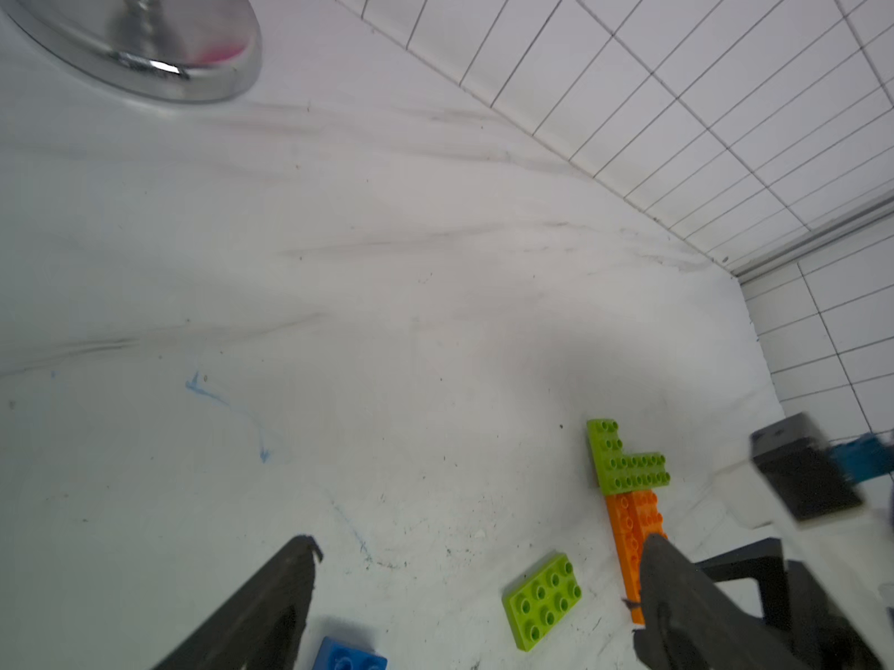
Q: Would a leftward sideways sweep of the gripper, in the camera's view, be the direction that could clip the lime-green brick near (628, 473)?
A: no
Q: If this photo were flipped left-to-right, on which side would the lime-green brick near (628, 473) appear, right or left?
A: left
